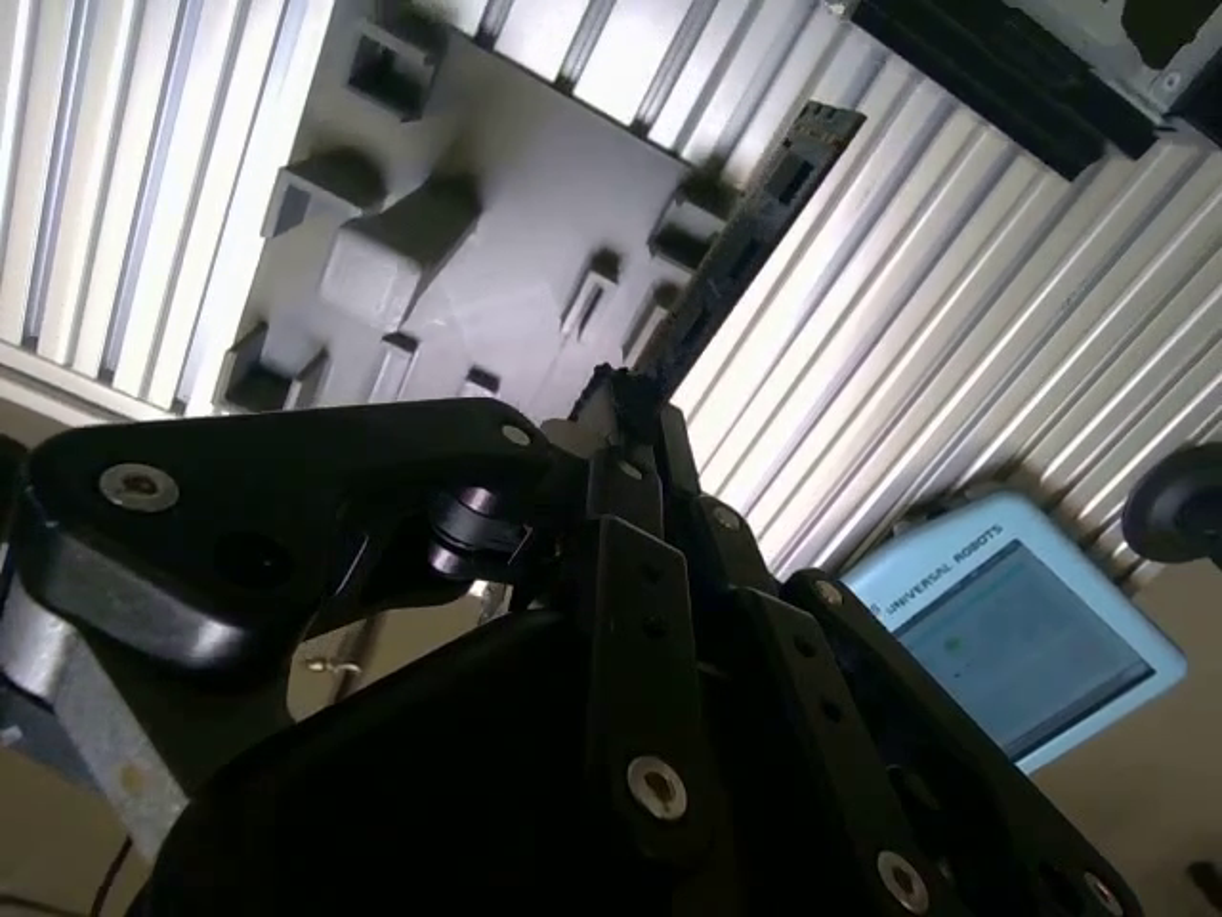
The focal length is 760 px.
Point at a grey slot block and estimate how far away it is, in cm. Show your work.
Position in the image: (337, 182)
Endpoints: (272, 200), (380, 175)
Apparent size = √((380 - 272)² + (200 - 175)²) = 111 px
Physical size ≈ 5.3 cm
Distance from the camera = focal length × physical size / apparent size = 760 × 5.3 / 111 = 36.3 cm
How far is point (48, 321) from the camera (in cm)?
40.0
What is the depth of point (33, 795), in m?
1.826
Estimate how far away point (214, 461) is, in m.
0.078
